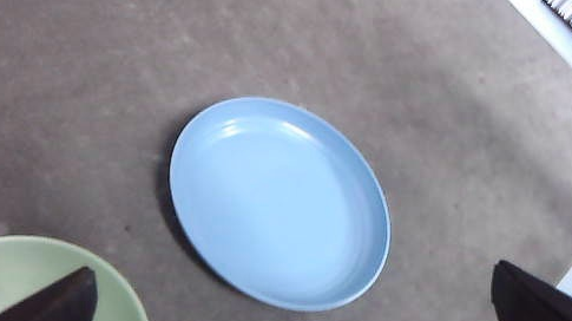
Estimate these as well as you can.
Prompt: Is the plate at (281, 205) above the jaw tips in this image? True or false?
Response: True

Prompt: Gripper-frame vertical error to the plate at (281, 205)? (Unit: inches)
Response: 5.3 in down

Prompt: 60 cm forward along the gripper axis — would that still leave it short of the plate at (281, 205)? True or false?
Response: False

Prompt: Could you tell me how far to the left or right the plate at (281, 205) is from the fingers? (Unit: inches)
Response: 0.6 in left

